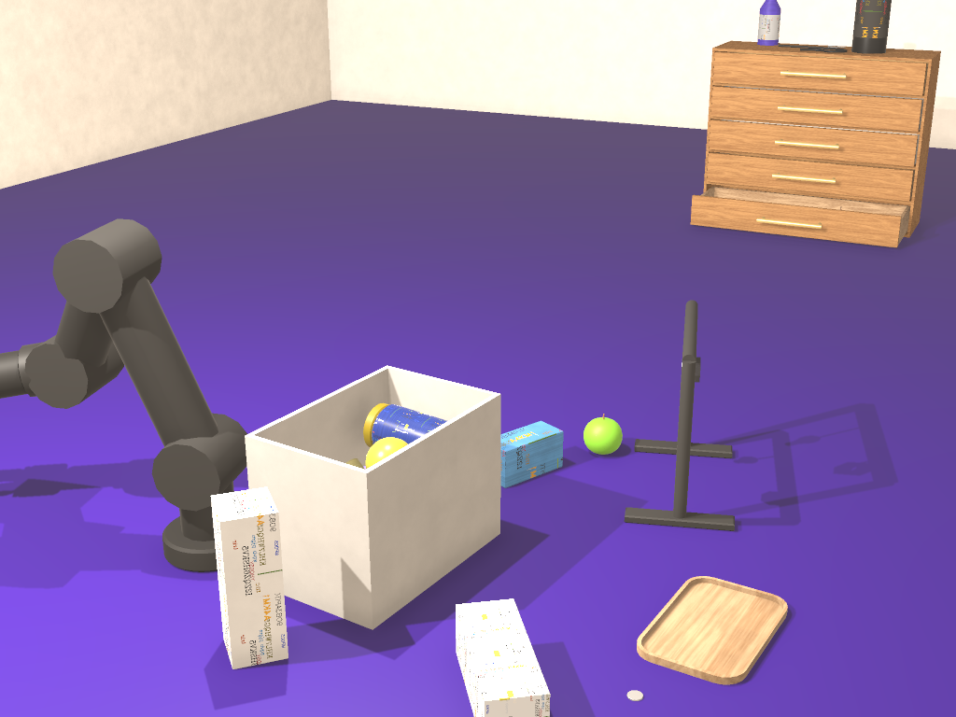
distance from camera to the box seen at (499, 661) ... 1.39m
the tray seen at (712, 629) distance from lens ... 1.56m
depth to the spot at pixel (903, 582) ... 1.67m
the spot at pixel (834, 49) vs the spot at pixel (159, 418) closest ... The spot at pixel (159, 418)
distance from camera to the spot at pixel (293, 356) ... 2.49m
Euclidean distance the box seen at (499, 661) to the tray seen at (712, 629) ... 0.32m
